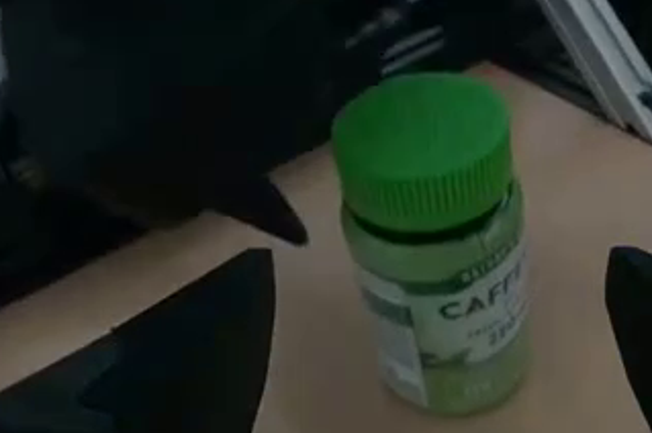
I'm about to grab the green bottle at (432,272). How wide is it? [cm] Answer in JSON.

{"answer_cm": 4.3}

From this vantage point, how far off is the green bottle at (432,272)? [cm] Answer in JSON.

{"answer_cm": 15.8}

